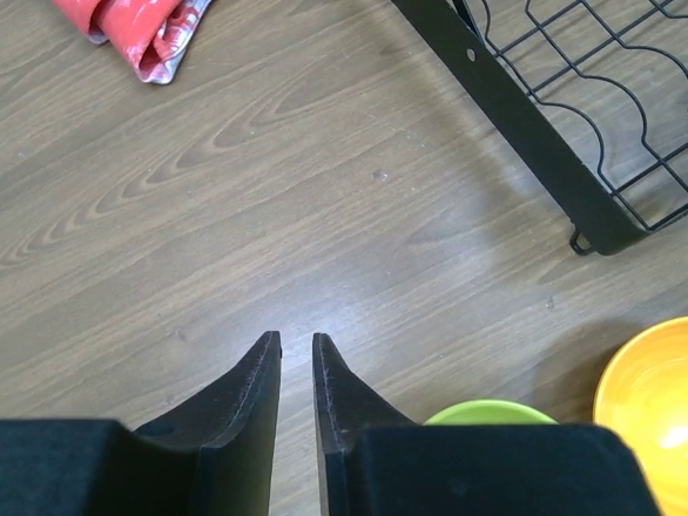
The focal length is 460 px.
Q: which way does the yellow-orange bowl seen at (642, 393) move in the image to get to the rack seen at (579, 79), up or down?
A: up
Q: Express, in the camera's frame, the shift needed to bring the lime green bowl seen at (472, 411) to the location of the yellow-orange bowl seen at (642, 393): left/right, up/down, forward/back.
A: 4.4 in to the right, then 0.2 in up, then 0.8 in forward
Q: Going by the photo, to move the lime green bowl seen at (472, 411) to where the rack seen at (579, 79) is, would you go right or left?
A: right
